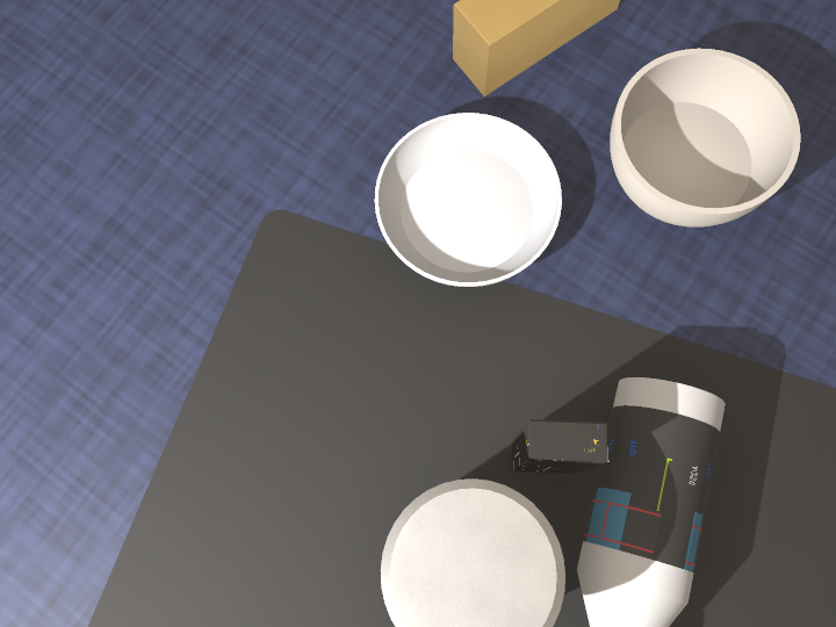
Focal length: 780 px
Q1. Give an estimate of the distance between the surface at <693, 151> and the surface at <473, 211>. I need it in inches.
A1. 5.5

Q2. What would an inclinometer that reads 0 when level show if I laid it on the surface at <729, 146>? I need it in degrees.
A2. 0

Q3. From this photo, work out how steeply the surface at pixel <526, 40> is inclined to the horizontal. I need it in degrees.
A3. 90

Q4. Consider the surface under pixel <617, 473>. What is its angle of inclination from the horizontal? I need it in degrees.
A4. 53

